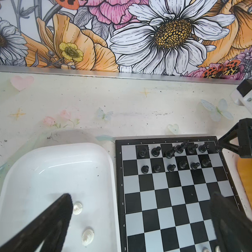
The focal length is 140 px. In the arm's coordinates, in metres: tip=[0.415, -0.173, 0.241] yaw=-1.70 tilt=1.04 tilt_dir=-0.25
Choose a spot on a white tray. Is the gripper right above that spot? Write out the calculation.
White tray: pixel (54, 166)
Where the gripper would land: (118, 212)
Offset right in the picture ≈ -0.135 m
Offset up in the picture ≈ 0.077 m
Picture right, in the arm's axes = (cos(yaw), sin(yaw)) = (cos(-1.70), sin(-1.70)) = (-0.129, -0.992)
Picture up, in the arm's axes = (-sin(yaw), cos(yaw)) = (0.992, -0.129)
Move = offset right · picture right + offset up · picture up = -0.135 · (-0.129, -0.992) + 0.077 · (0.992, -0.129) = (0.094, 0.124) m
Target = tip + move = (0.415, -0.173) + (0.094, 0.124) = (0.509, -0.049) m
Length of the move = √(0.094² + 0.124²) = 0.156 m
Lined up (within 0.02 m)? 0.156 ≥ 0.02, so no
